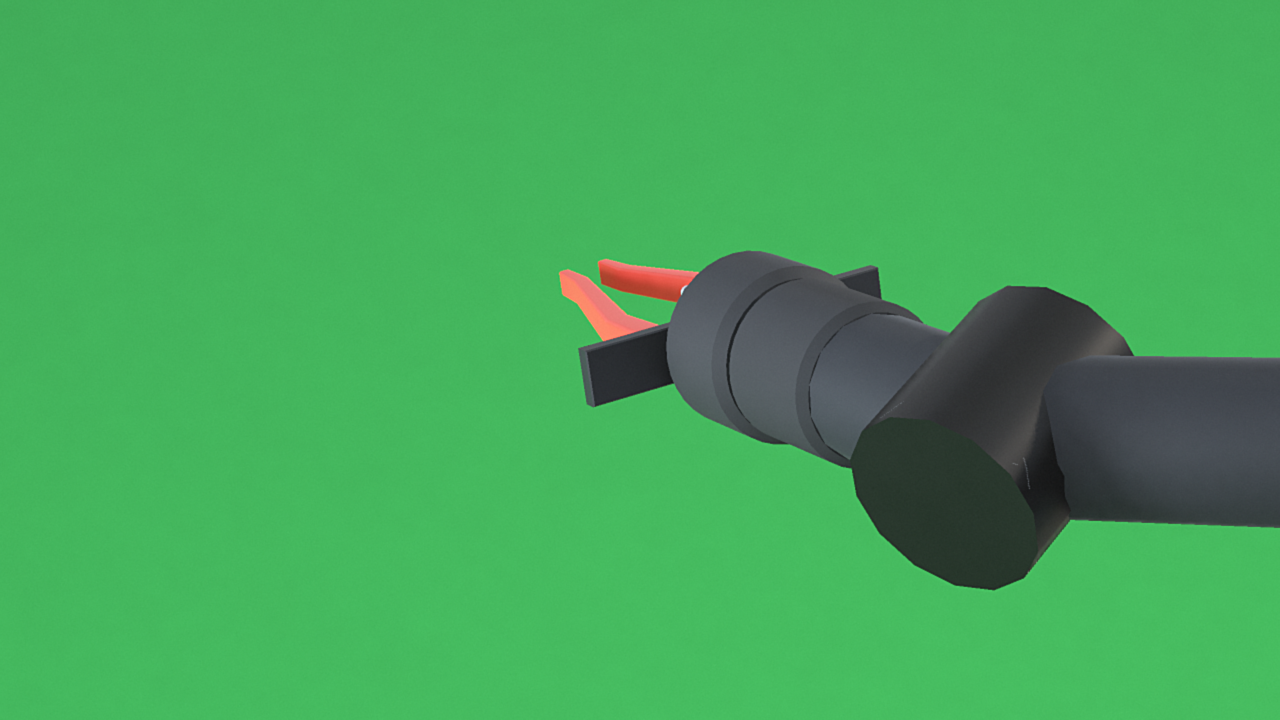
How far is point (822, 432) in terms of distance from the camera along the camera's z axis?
885 mm

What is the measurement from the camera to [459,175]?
10.306ft

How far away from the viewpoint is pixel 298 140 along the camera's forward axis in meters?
3.188

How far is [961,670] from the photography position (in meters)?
2.619

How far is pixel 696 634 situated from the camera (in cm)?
265.3

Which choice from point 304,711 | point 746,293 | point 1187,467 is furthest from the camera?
point 304,711

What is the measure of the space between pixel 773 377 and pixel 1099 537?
1895 mm

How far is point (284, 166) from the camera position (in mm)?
3155

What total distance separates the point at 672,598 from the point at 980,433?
190.7 cm

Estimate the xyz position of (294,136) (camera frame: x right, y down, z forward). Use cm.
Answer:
(-39.2, -25.3, 319.3)

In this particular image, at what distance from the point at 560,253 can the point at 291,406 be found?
0.357 metres

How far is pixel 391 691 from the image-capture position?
260.5 cm

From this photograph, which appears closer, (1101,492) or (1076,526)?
(1101,492)

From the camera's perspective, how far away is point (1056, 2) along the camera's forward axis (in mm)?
3368

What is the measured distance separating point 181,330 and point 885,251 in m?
0.757

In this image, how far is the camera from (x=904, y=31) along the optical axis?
3328mm

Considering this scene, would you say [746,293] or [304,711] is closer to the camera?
[746,293]

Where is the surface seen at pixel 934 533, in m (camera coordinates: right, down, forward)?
(0.086, 0.051, 0.823)

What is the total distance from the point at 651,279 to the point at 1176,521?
0.961 feet

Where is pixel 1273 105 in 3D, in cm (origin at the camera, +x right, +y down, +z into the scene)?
(72.5, -29.1, 322.3)

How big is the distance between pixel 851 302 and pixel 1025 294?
0.073m

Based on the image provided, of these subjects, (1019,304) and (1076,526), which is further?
(1076,526)

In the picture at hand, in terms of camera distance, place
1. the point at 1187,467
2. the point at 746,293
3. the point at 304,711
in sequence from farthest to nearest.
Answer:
the point at 304,711 → the point at 746,293 → the point at 1187,467
